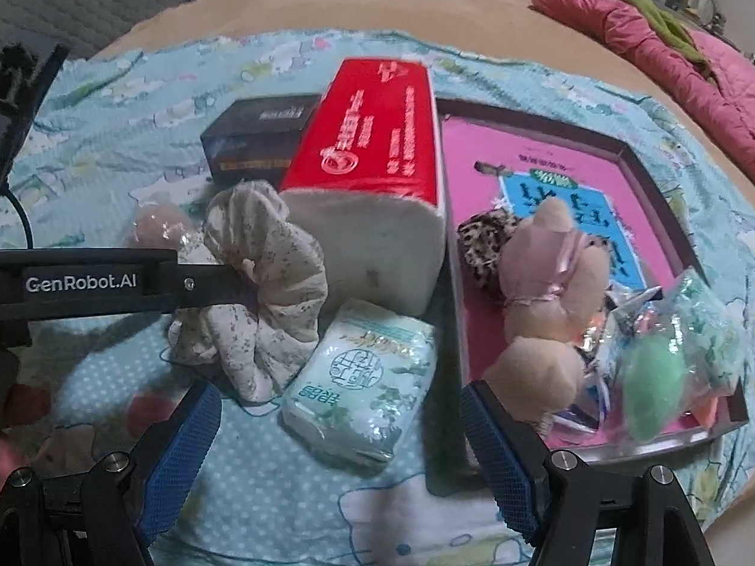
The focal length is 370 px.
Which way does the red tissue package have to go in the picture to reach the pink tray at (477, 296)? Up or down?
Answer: Down.
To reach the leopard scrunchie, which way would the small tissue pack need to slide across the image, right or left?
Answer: Right.
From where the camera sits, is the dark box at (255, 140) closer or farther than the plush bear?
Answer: Farther.
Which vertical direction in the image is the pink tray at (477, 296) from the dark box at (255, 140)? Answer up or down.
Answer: Down.
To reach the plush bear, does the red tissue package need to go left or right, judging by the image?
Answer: Right.
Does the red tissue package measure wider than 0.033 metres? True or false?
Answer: True.
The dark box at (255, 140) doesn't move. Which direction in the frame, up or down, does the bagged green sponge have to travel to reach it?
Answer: Up.
